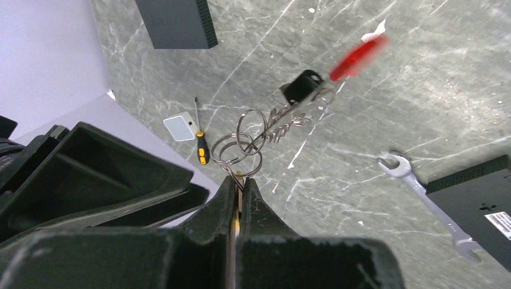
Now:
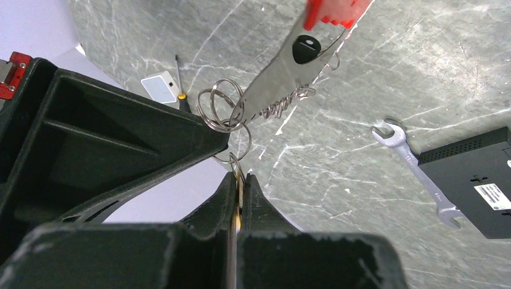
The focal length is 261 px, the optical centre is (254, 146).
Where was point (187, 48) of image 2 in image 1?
[206, 91]
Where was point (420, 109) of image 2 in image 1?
[422, 140]
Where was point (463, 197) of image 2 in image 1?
[476, 227]
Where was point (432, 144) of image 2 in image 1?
[438, 173]
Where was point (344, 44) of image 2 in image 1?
[346, 83]
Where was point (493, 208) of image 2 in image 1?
[508, 238]
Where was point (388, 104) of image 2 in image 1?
[391, 136]
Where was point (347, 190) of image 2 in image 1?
[361, 223]
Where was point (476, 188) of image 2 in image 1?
[487, 216]
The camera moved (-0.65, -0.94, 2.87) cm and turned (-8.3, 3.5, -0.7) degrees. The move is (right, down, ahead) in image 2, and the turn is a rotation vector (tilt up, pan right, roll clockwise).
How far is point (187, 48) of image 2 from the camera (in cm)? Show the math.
In image 1: (206, 91)
Lens distortion: small
With the camera's turn undone = (206, 91) rotated by (8.3, -3.5, 0.7) degrees = (188, 48)
Disparity in x = 188 - 187 = 1 px, too small to triangulate
Estimated depth ≈ 49.5 cm
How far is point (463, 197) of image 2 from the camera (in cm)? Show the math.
In image 1: (476, 227)
Lens distortion: small
With the camera's turn undone = (476, 227) rotated by (8.3, -3.5, 0.7) degrees = (443, 187)
Disparity in x = 443 - 463 = -20 px
Pixels from centre = 443 - 254 = 189 px
Depth = (focal length × move right - pixels from centre × move ahead) / disparity = (261 × (-0.65) - 189 × 2.87) / (-20) = (-169.65 - 542.43) / (-20) = -712.08 / (-20) = 35.6 cm
